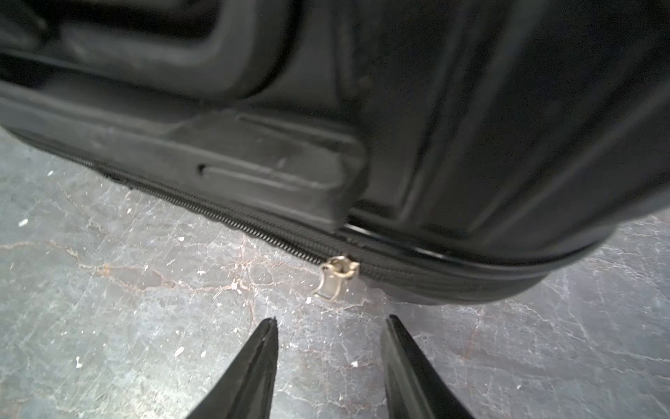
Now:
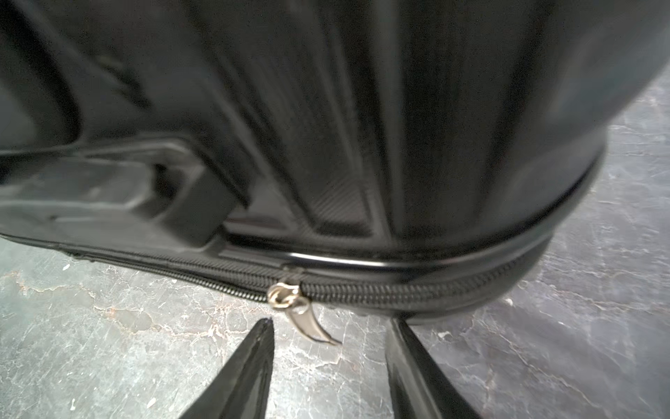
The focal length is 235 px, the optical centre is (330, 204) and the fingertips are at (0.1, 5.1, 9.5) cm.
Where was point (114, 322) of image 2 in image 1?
[112, 280]
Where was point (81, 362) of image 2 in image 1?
[78, 321]
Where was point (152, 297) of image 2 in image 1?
[157, 255]
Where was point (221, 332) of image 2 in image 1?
[246, 285]
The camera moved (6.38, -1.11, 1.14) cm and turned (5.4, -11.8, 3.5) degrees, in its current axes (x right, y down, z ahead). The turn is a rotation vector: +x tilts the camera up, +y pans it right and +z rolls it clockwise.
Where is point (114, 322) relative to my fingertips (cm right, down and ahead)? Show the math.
In image 1: (112, 280)
Lens distortion: small
Corrected for the turn = (112, 280) rotated by (-5.4, 11.8, -3.5) degrees = (188, 303)
Parallax in x = 188 - 114 = 74 px
Pixels from centre = 188 - 330 = -142 px
Depth = (focal length * move right - pixels from centre * move ahead) / parallax = (235 * 6.38 - (-142) * 1.14) / 74 = (1499.3 - (-161.88)) / 74 = 1661.18 / 74 = 22.4 cm
Right of the camera ≈ -20.6 cm
Down from the camera ≈ 10.5 cm
Offset = (right, down, depth) - fingertips = (-20.6, 10.5, 22.4) - (0.1, 5.1, 9.5) = (-20.7, 5.4, 12.9) cm
Between the fingers? no
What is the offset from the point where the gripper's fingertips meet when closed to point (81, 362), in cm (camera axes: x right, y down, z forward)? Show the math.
In image 1: (78, 321)
Lens distortion: small
Corrected for the turn = (78, 321) rotated by (-5.4, 11.8, -3.5) degrees = (162, 339)
Parallax in x = 162 - 81 = 81 px
Pixels from centre = 162 - 330 = -168 px
Depth = (focal length * move right - pixels from centre * move ahead) / parallax = (235 * 6.38 - (-168) * 1.14) / 81 = (1499.3 - (-191.52)) / 81 = 1690.82 / 81 = 20.9 cm
Right of the camera ≈ -22.1 cm
Down from the camera ≈ 13.1 cm
Offset = (right, down, depth) - fingertips = (-22.1, 13.1, 20.9) - (0.1, 5.1, 9.5) = (-22.2, 8.0, 11.4) cm
Between the fingers? no
